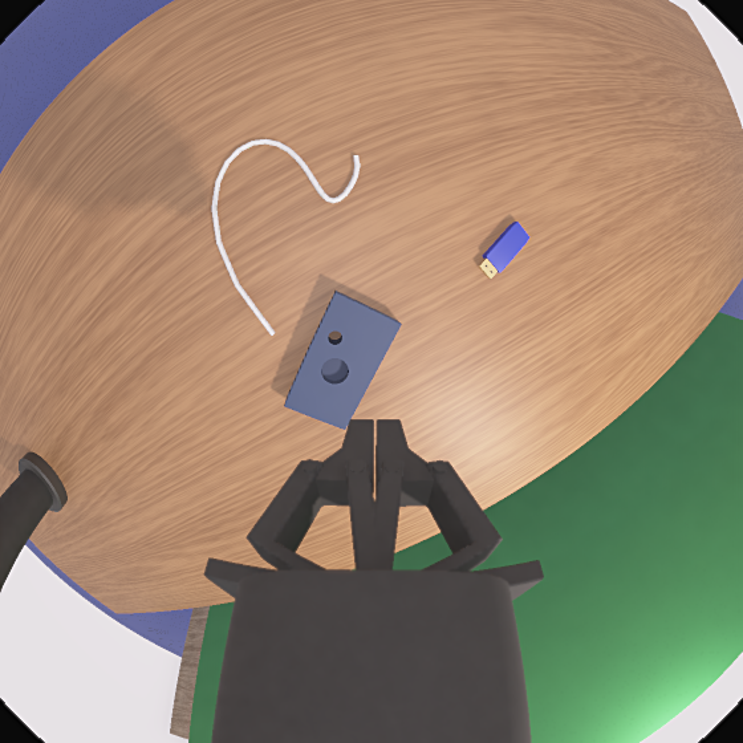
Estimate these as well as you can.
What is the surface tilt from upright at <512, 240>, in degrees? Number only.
89
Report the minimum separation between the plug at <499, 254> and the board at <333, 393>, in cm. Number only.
7
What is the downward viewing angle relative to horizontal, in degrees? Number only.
68
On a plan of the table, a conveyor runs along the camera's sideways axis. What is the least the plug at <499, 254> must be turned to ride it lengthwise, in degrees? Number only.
48
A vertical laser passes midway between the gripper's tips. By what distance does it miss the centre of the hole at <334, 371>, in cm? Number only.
2
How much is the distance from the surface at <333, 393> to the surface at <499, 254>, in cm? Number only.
16
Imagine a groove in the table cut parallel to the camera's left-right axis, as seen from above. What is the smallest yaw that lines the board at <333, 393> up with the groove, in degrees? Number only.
63
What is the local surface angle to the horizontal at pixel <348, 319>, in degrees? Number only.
0
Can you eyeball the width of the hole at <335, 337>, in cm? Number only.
1
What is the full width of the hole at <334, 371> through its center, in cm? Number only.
2
